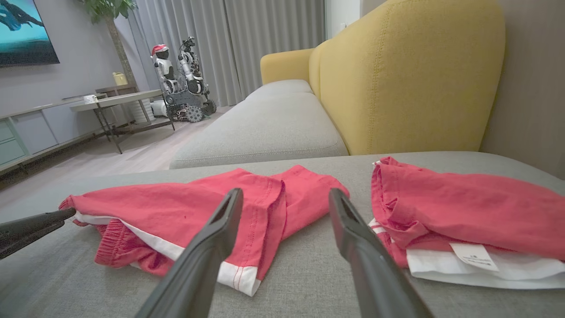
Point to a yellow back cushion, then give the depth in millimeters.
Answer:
(410, 75), 465 millimeters

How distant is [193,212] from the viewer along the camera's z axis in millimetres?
245

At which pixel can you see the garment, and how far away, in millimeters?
[185, 203], 253 millimeters

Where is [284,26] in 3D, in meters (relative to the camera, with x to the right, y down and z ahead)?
(0.026, -2.180, 3.125)

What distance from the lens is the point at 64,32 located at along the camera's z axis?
7.299ft

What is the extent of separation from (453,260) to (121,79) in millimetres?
3421

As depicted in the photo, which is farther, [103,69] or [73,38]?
[103,69]

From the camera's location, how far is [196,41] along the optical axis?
10.717 ft

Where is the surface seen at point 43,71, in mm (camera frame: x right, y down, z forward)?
(-2387, -1046, 2030)

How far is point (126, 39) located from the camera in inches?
119.06

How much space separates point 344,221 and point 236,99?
384.3 cm

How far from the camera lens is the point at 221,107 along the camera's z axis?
11.750 ft

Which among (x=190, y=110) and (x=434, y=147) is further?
(x=190, y=110)

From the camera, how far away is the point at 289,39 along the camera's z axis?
10.478 feet

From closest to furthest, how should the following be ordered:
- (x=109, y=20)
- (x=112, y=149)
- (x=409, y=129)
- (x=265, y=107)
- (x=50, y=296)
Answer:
(x=50, y=296)
(x=409, y=129)
(x=265, y=107)
(x=112, y=149)
(x=109, y=20)

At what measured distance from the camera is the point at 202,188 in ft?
0.844

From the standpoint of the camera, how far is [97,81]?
8.621 feet

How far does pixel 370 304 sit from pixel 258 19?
383.0 centimetres

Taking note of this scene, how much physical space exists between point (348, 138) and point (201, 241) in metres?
0.657
